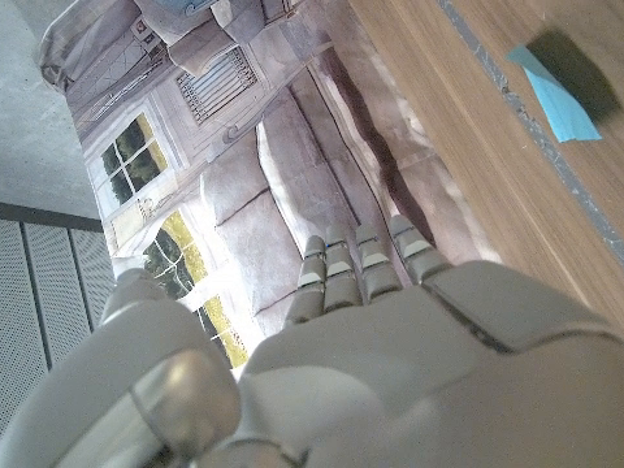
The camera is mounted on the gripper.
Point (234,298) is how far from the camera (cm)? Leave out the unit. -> 59.8
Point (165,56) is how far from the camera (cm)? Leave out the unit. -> 79.5
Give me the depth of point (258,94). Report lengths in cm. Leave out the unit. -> 70.6
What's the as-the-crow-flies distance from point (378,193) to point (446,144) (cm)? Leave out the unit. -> 13.1
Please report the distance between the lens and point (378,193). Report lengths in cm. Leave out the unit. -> 54.1
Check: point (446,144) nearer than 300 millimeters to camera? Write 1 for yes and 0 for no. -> 0
